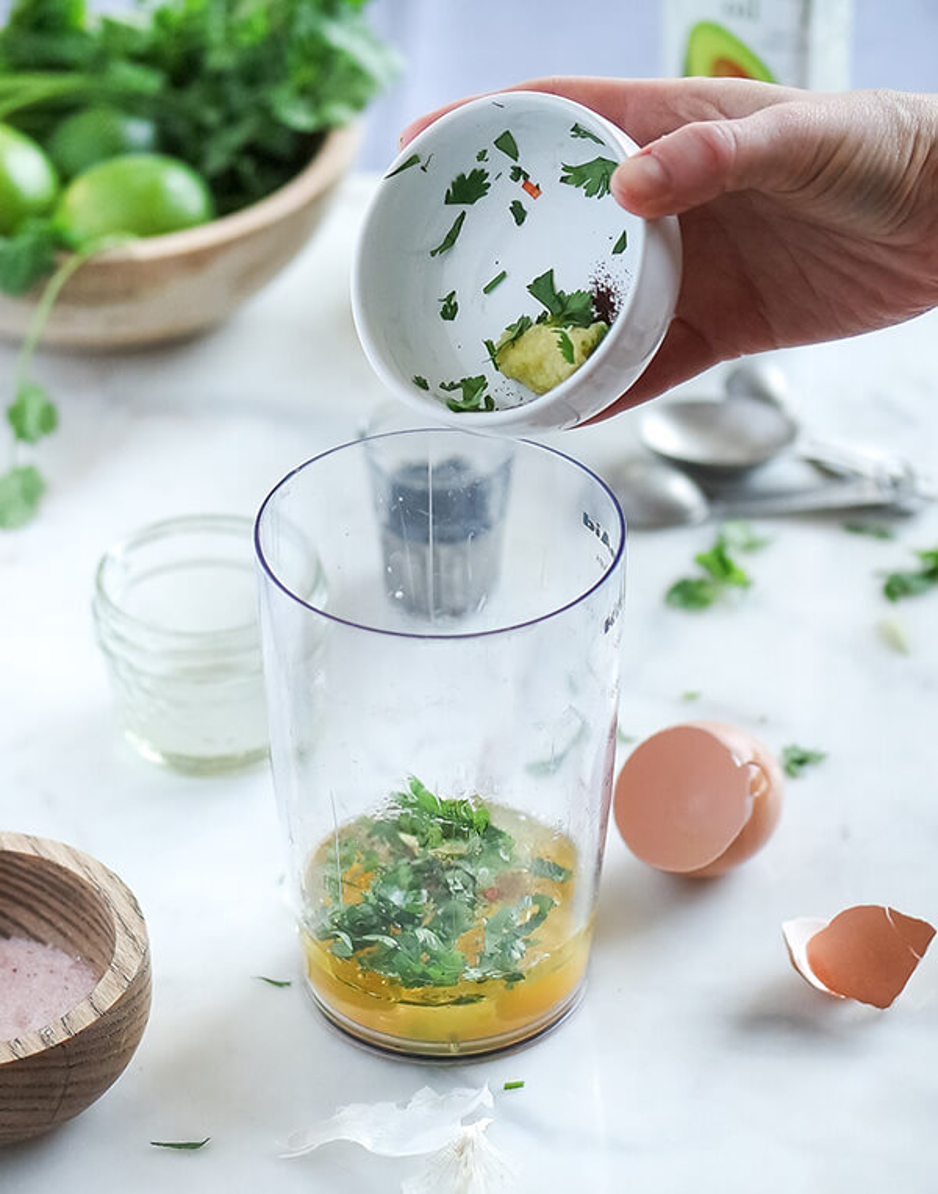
Q1. Determine whether the broken eggshell at (698, 799) is narrower than 3 inches.
A1. yes

Q2. Determine whether the clear plastic blender cup is narrower than 1.7 inches.
A2. no

Q3. Determine whether the white ceramic bowl at (511, 250) is narrower than 2 inches.
A3. no

Q4. I'm curious how long the green lime at (133, 199) is. I need it in inches.
A4. 2.1

